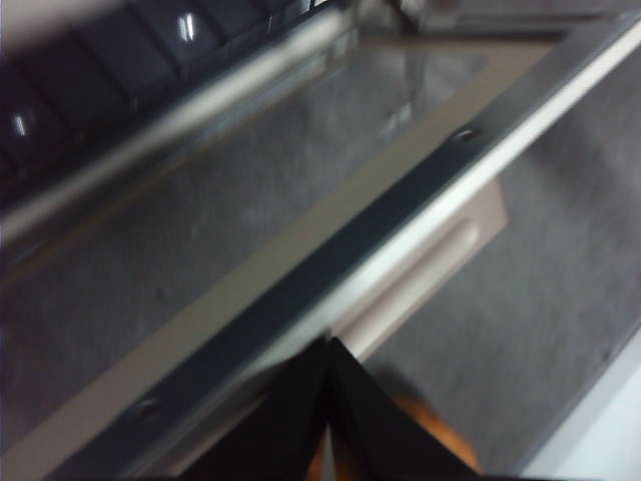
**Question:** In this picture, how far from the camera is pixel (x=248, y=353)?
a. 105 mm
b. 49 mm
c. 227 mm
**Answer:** a

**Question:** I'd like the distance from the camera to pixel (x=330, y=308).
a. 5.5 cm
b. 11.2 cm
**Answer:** b

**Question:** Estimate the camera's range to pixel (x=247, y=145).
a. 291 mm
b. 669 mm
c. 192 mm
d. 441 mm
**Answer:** a

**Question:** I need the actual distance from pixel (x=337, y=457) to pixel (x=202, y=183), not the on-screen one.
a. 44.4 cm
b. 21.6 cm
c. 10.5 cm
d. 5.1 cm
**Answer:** b

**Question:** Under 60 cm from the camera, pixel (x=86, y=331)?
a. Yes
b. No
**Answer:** a

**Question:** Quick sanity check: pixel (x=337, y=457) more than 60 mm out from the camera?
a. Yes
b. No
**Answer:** a

